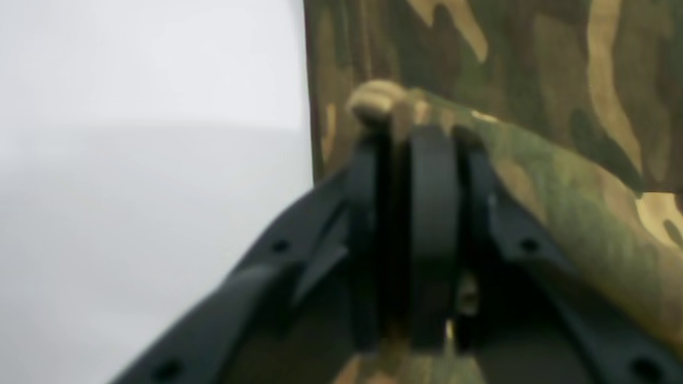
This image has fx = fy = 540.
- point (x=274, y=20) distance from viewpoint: 18.7 cm.
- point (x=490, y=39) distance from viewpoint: 17.1 cm.
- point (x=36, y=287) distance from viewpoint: 21.3 cm.
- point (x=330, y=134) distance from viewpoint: 18.0 cm.
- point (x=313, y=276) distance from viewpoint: 8.1 cm.
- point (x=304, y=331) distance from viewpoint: 8.0 cm.
